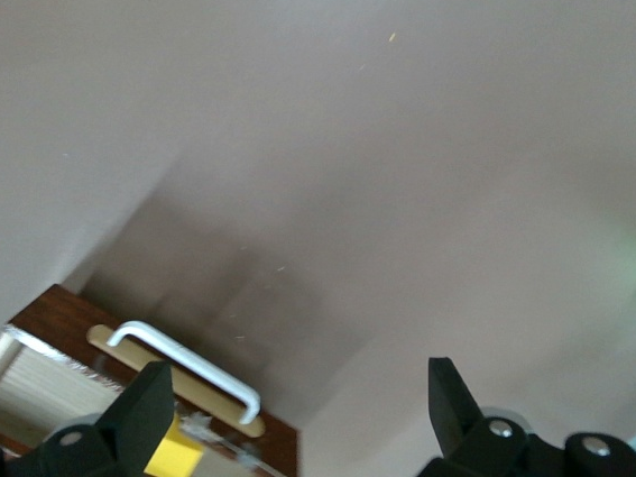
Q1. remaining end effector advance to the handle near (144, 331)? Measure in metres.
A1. 0.251

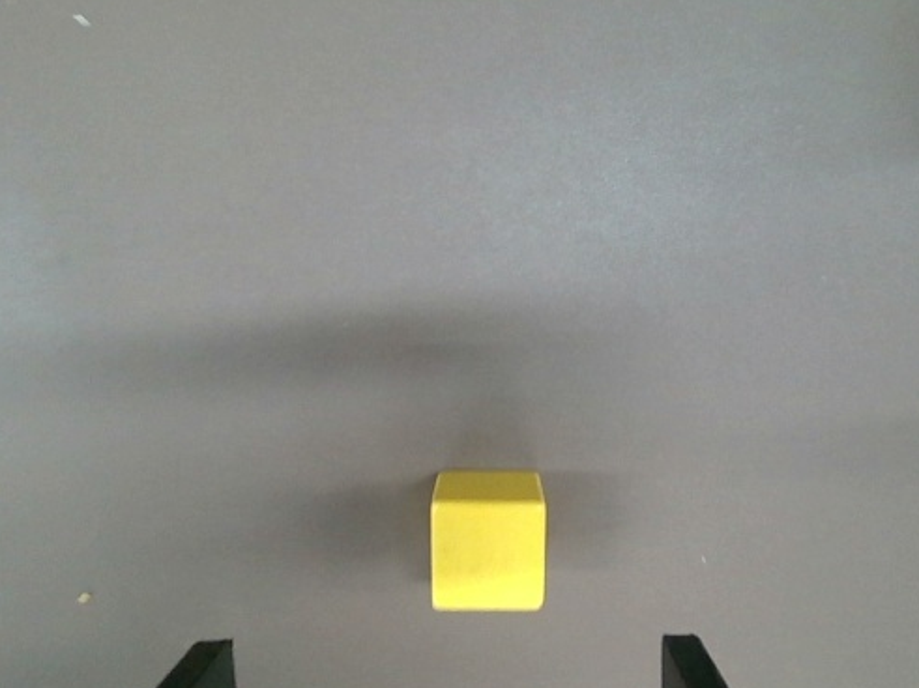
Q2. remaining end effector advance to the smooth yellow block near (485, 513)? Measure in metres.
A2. 0.146

